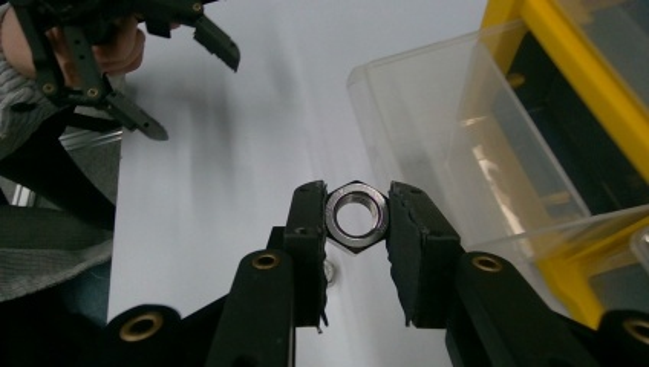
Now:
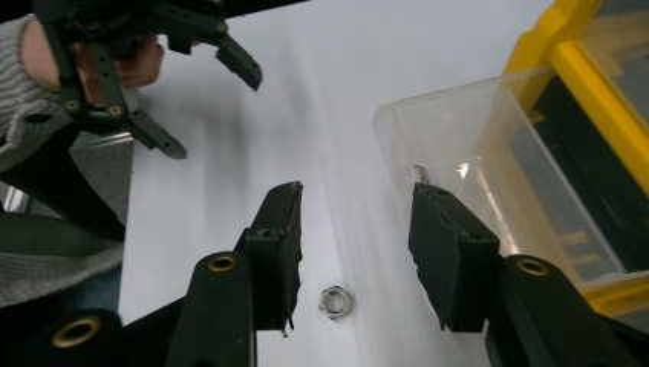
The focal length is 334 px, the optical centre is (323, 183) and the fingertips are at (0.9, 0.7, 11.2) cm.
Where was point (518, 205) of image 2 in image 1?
[501, 168]
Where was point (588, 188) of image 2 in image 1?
[573, 152]
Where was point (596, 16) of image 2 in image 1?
out of view
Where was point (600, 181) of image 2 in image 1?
[584, 143]
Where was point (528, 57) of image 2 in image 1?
[500, 10]
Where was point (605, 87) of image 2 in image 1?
[573, 36]
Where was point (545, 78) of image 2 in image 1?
[519, 35]
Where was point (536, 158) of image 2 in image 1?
[517, 122]
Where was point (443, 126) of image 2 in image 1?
[421, 88]
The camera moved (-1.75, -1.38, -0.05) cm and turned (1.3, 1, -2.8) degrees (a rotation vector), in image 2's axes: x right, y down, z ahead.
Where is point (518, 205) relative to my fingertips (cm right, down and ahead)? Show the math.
In image 1: (501, 168)
Lens distortion: small
With the camera's turn undone = (501, 168) rotated by (-1.3, -1, 2.8) degrees = (494, 184)
Shift in x = 494 - 518 = -24 px
Pixels from centre = 494 - 323 = 171 px
Depth = (focal length * move right - pixels from centre * move ahead) / shift = (334 * (-1.75) - 171 * (-0.05)) / (-24) = (-584.5 - (-8.55)) / (-24) = -575.95 / (-24) = 24.0 cm
Right of the camera = (x - centre x) * depth / focal length = (518 - 323) * 24.0 / 334 = 14.0 cm
Down from the camera = (y - centre y) * depth / focal length = (205 - 183) * 24.0 / 334 = 1.6 cm
Offset = (right, down, depth) - fingertips = (14.0, 1.6, 24.0) - (0.9, 0.7, 11.2) = (13.1, 0.9, 12.8) cm
Would closing now pinch that exact spot? no
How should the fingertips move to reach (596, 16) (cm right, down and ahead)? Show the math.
In image 1: out of view, so can't triangulate
Depth by eye ~ 16.8 cm
Right of the camera = (x - centre x) * depth / focal length = (596 - 323) * 16.8 / 334 = 13.7 cm
Down from the camera = (y - centre y) * depth / focal length = (16 - 183) * 16.8 / 334 = -8.4 cm
Offset = (right, down, depth) - fingertips = (13.7, -8.4, 16.8) - (0.9, 0.7, 11.2) = (12.8, -9.1, 5.6) cm
Would closing now pinch that exact spot? no
